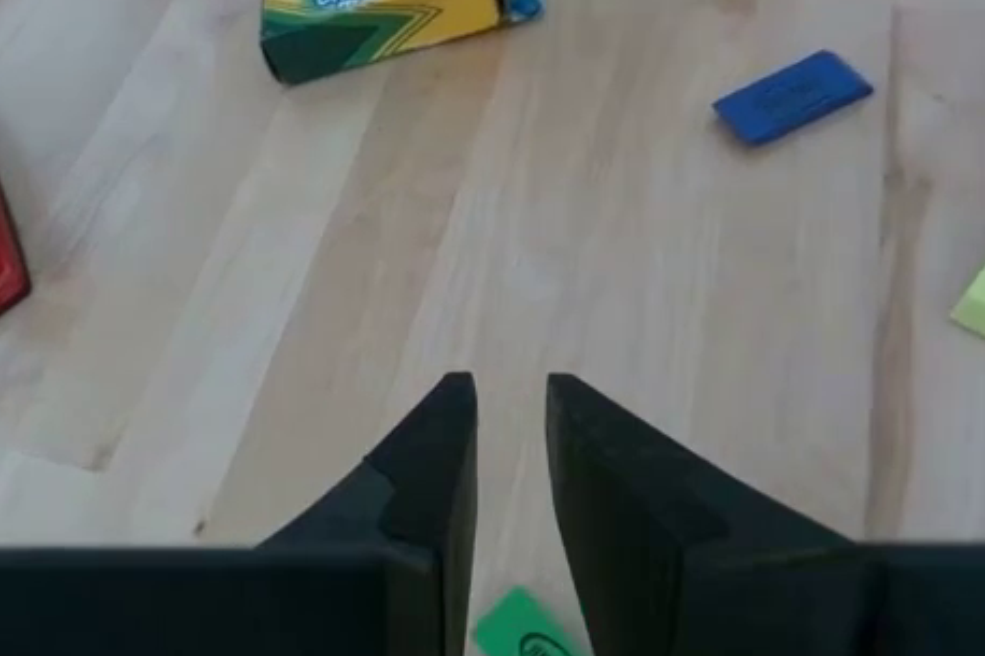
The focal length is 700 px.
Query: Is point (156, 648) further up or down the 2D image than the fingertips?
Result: In the 2D image, point (156, 648) appears further down.
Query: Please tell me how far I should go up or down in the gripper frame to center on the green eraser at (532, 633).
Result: Move 3.6 in down.
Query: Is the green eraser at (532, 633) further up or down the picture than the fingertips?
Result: In the picture, the green eraser at (532, 633) appears further down.
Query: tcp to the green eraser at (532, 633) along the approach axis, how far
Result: 1.7 in along the approach axis.
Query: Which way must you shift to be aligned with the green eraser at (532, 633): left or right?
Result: I'd say right.
